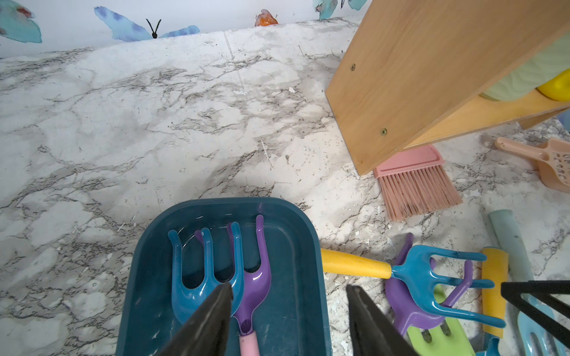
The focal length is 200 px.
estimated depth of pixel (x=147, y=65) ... 12.4 inches
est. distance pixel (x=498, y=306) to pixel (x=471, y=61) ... 10.6 inches
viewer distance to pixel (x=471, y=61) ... 6.1 inches
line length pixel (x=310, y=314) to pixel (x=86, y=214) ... 10.9 inches
